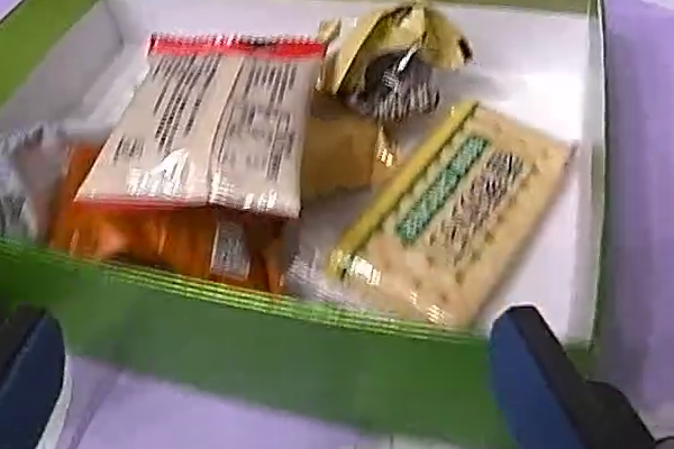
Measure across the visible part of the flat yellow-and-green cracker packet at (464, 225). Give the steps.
True span ~ 5.6 cm
Edges: (392, 173), (516, 262)
Span in pixels = sqrt((516 - 392)**2 + (262 - 173)**2) = 153 px
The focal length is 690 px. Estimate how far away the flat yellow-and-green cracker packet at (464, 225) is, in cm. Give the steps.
Distance = focal length * true span / span in pixels = 690 * 5.6 / 153 = 25.3 cm
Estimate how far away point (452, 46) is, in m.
0.28
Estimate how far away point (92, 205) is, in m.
0.23
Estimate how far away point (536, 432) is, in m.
0.09
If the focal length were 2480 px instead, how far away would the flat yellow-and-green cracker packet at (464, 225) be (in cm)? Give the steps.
Distance = focal length * true span / span in pixels = 2480 * 5.6 / 153 = 90.8 cm
